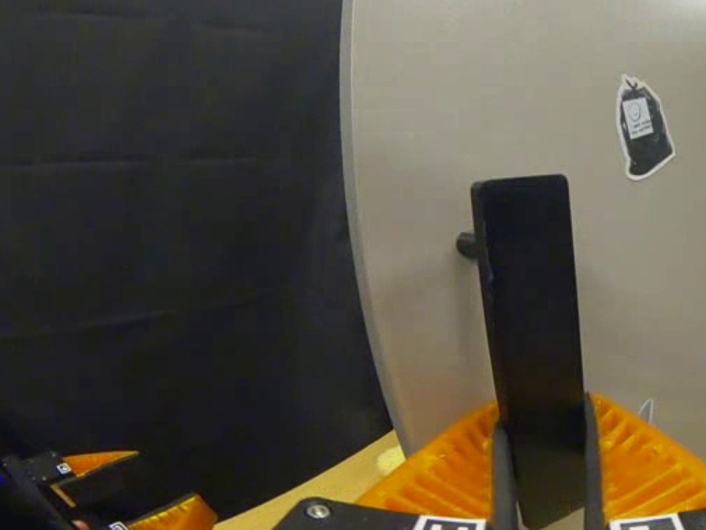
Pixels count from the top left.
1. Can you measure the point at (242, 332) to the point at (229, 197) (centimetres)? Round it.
25 cm
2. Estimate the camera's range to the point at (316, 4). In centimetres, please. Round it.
63 cm
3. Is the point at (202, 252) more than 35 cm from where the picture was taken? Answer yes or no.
Yes
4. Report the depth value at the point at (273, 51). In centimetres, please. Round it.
63 cm
